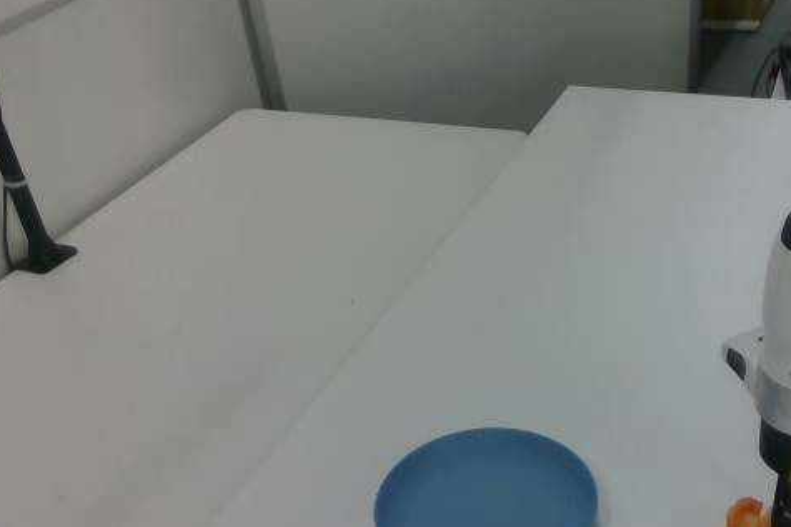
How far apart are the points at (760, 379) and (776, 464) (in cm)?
8.1
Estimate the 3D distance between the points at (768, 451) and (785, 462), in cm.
1.7
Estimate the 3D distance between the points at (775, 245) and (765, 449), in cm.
19.3
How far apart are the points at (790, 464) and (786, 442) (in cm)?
2.3
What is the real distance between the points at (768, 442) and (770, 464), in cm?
2.2
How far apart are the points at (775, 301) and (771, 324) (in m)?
0.02
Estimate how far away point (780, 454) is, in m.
0.83
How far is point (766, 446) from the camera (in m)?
0.84
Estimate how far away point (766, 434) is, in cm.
83.3
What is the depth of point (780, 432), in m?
0.82
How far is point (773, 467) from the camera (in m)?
0.84
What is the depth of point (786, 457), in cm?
82.4
